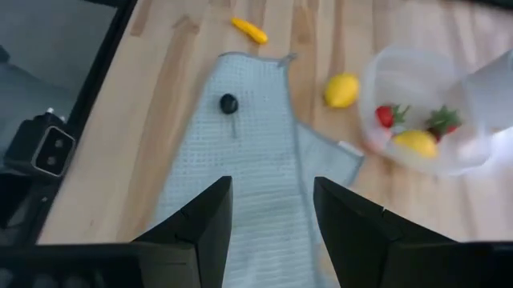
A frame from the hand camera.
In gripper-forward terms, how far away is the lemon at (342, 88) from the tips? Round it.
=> 0.24 meters
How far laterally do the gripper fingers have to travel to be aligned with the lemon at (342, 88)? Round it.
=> Right: 0.10 meters
